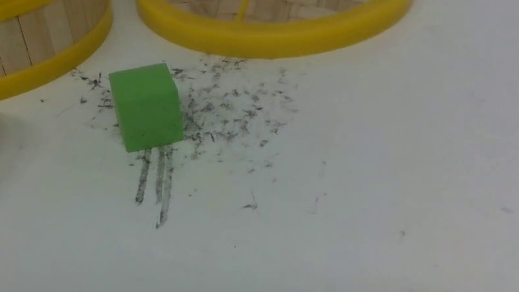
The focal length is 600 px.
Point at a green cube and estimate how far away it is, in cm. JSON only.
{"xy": [145, 93], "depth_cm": 33.4}
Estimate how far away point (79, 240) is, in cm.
30.2
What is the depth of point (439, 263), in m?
0.271
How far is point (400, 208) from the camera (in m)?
0.299
